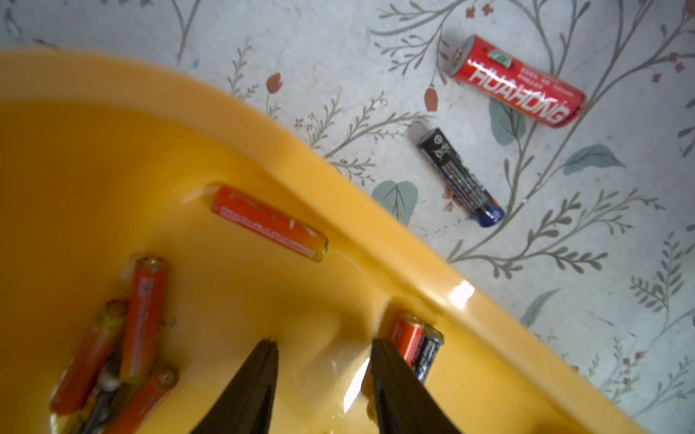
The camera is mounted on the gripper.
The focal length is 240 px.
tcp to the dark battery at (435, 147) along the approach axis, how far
2.8 cm
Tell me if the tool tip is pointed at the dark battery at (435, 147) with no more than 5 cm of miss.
No
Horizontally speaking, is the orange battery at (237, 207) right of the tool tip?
No
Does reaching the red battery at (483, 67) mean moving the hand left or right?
Right
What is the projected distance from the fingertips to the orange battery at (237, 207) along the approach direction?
1.5 cm
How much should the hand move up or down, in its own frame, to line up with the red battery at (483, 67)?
9.3 cm up
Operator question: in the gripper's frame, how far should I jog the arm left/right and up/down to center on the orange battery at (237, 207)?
3.3 cm to the left and 5.2 cm up
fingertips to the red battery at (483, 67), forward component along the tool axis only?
3.6 cm
